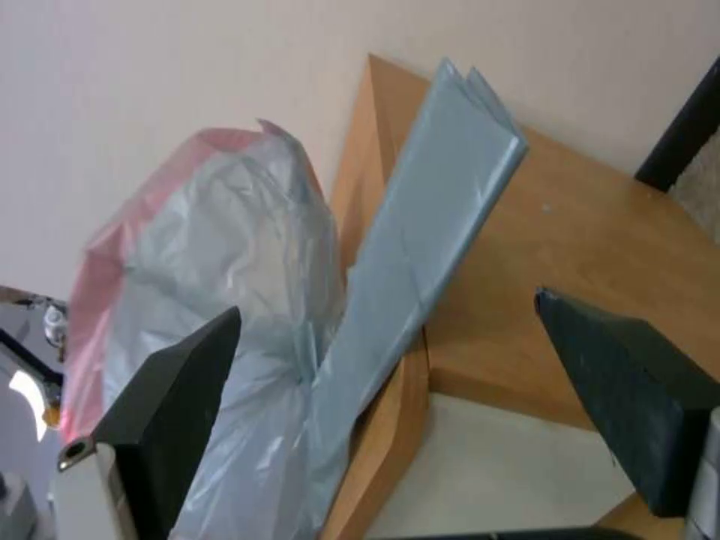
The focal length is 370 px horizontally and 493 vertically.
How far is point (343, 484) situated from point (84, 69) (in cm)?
43.9

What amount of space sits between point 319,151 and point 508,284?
0.318 metres

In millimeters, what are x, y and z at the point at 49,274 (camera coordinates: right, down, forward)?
(-455, 1, 531)

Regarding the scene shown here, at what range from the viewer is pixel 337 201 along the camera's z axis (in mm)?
448

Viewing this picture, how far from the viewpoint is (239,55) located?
416mm

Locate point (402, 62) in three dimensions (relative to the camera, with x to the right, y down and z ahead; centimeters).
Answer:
(5.2, -19.0, 43.9)

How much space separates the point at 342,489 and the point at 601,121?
0.523 m

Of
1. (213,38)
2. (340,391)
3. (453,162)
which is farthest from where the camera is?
(213,38)

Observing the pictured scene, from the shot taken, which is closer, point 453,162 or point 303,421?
point 453,162

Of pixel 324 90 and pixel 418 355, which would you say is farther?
pixel 324 90

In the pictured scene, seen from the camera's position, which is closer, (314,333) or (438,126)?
(438,126)

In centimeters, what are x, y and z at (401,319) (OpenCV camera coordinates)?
(1.9, 1.6, 16.7)

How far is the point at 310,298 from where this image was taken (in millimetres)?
234

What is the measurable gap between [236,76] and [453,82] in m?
0.345

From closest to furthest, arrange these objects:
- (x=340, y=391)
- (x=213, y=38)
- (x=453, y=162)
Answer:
1. (x=453, y=162)
2. (x=340, y=391)
3. (x=213, y=38)

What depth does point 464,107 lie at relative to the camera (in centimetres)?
15.0

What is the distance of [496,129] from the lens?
0.136 metres

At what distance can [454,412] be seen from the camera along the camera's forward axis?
0.191 m

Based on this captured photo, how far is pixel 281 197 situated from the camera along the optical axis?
24.0 centimetres

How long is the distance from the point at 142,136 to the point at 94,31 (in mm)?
94

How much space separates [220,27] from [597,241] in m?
0.419

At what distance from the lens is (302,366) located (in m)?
0.230

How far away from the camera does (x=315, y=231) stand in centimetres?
24.5
